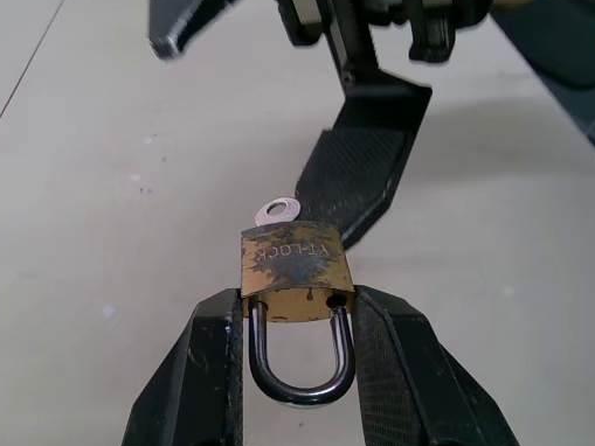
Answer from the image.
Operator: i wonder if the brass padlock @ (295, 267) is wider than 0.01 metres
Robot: Yep.
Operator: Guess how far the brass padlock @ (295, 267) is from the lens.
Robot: Roughly 95 millimetres.
